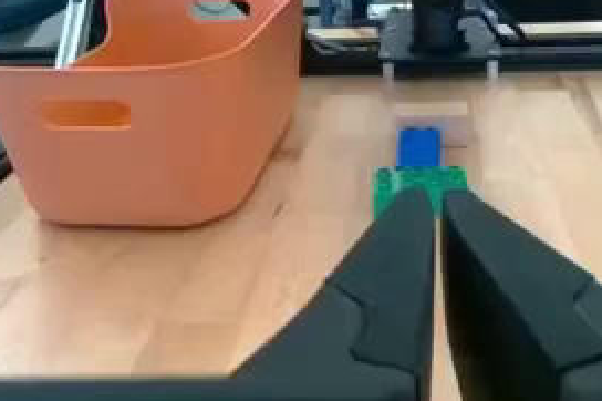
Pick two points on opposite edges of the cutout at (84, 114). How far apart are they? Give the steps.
Physical size ≈ 5.4 cm
Edges: (40, 114), (129, 114)
Size in the image = 129 − 40 = 89 px
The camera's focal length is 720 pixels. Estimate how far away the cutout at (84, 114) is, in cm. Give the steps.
Distance = focal length × physical size ÷ size in the image = 720 × 5.4 ÷ 89 = 43.7 cm
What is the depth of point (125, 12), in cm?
66.6
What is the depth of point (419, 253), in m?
0.082
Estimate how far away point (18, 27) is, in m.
2.518
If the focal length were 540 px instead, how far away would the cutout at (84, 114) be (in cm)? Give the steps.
Distance = focal length × physical size ÷ size in the image = 540 × 5.4 ÷ 89 = 32.8 cm
